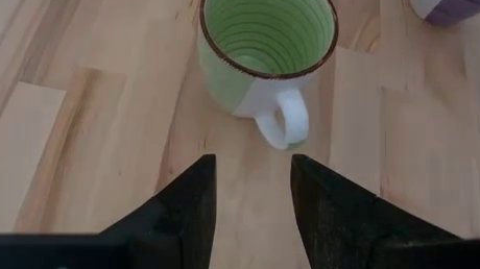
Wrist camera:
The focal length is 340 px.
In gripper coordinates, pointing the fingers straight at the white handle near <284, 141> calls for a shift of 2.6 cm to the right and 3.7 cm down.
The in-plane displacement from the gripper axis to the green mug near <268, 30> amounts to 2.1 cm to the right and 2.7 cm up.
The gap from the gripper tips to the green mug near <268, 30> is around 17.8 cm.
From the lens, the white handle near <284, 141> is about 22.1 cm away.
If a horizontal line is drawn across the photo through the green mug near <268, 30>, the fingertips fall below it.
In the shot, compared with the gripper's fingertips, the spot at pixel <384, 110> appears higher.
